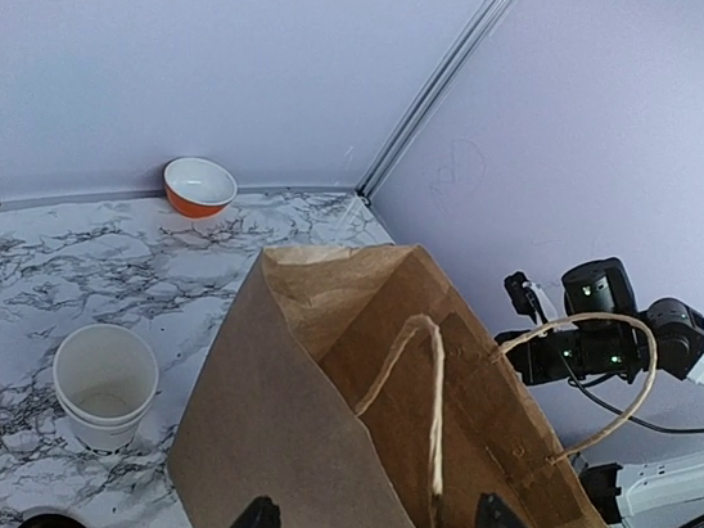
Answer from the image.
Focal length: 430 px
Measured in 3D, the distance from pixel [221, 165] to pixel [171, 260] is 22 cm.
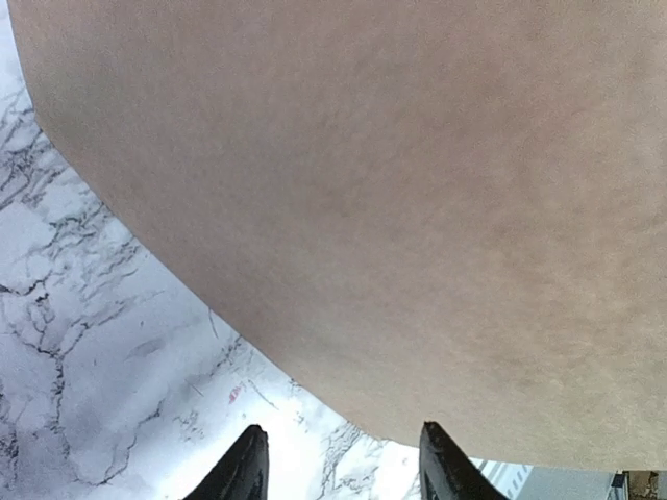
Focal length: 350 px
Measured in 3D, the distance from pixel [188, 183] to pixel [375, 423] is 14 cm.
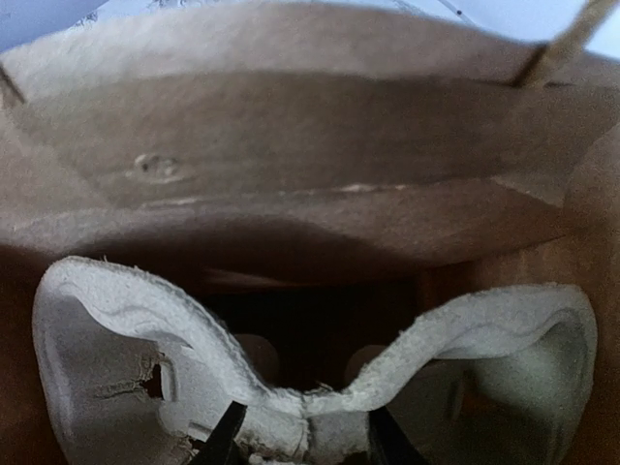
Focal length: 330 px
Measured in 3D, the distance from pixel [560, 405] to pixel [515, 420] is 3 cm.
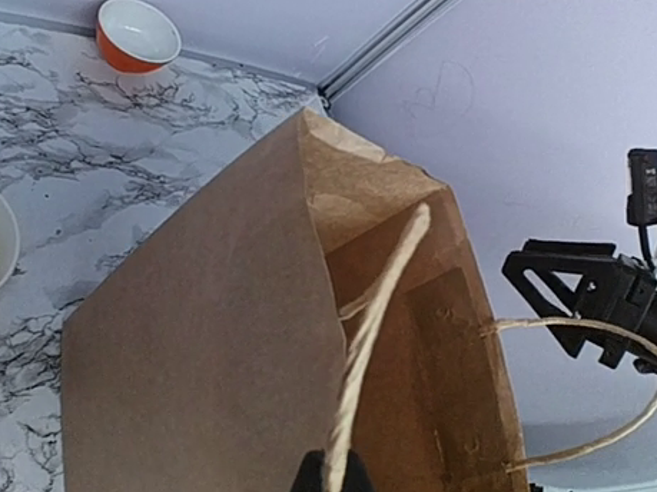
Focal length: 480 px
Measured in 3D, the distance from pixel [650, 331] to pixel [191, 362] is 29 cm.
